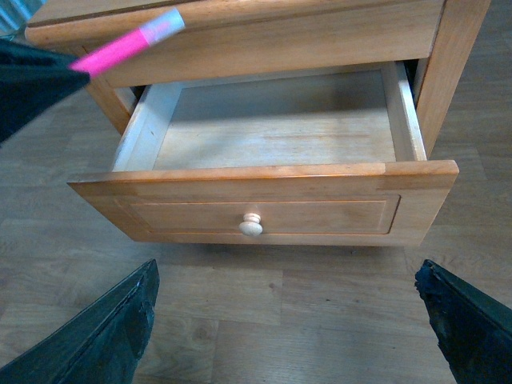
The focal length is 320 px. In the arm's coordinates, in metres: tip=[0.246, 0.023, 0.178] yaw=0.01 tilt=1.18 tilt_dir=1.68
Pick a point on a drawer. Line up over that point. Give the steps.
Drawer: at (272, 132)
Spot straight below the gripper: below the image
Error right in the image ~ -0.034 m
Error up in the image ~ 0.302 m
Image right, in the arm's axes = (cos(yaw), sin(yaw)) = (cos(0.01), sin(0.01)) = (1.000, 0.010)
Image up, in the arm's axes = (-sin(yaw), cos(yaw)) = (-0.010, 1.000)
Move = error right * image right + error up * image up = -0.034 * (1.000, 0.010) + 0.302 * (-0.010, 1.000) = (-0.037, 0.302) m
Target = tip + move = (0.246, 0.023) + (-0.037, 0.302) = (0.209, 0.325) m
Length of the move = sqrt((-0.037)**2 + 0.302**2) = 0.304 m
Lined up already (within 0.02 m)? 0.304 >= 0.02, so no
